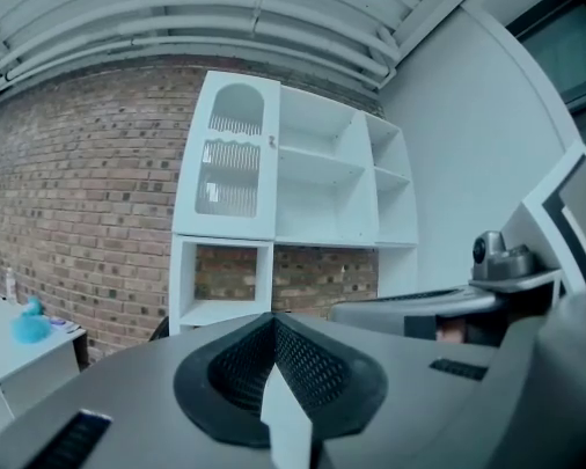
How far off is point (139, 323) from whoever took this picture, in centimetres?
58.5 cm
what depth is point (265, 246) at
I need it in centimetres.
52.0 cm
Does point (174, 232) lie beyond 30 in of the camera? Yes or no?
no
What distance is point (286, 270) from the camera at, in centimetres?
85.2 cm
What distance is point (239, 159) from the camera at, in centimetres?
50.7 cm
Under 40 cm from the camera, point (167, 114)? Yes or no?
no
